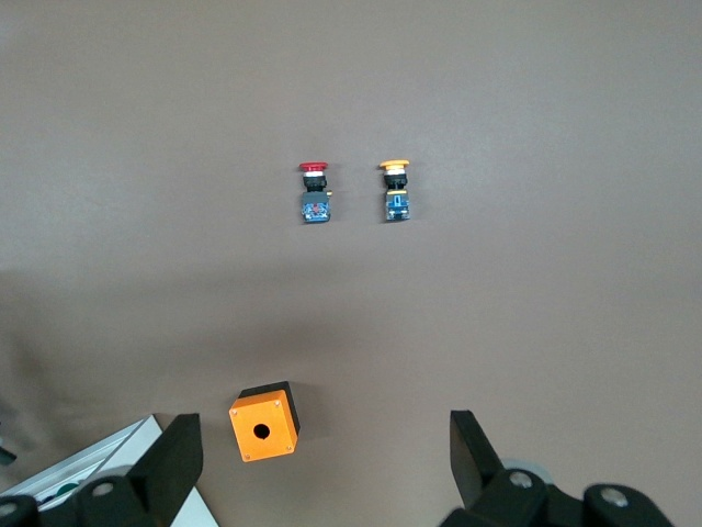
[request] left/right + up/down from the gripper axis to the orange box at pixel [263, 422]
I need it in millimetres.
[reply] You'd move 106 millimetres left and 196 millimetres down.
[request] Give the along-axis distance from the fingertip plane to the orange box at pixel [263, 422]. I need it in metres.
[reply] I'd say 0.385 metres.
